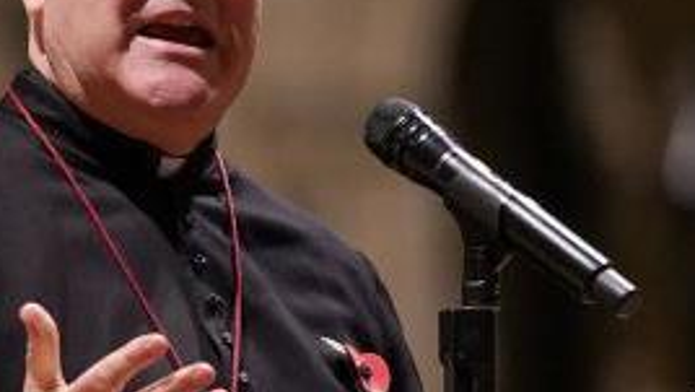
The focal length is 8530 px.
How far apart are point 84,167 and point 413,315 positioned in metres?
22.7

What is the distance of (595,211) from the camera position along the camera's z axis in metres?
33.9

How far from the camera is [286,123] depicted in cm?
2892

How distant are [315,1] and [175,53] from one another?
73.6 feet

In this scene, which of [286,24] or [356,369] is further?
[286,24]

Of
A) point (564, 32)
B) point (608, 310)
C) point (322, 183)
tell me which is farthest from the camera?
point (564, 32)

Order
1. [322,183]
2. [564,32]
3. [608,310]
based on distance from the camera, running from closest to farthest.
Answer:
[608,310], [322,183], [564,32]

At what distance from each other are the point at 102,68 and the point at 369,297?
22.7 inches

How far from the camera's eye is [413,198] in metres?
29.8

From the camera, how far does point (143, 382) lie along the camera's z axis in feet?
22.6

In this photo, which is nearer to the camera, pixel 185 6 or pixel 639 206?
pixel 185 6

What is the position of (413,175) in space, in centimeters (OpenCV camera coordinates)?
(5, -2, 696)

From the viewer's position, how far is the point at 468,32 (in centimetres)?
3505

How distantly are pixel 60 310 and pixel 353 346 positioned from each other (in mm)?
503

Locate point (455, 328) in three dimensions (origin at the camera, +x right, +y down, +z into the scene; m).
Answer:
(0.09, 0.10, 6.77)

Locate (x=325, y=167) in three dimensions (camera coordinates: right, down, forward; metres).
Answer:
(-0.08, -0.10, 29.07)

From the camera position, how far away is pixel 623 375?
32.7m

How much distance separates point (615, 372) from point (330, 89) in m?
3.75

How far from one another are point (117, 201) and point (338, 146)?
22.0 m

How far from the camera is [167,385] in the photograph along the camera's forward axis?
240 inches

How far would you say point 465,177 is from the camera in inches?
271

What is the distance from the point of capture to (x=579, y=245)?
268 inches
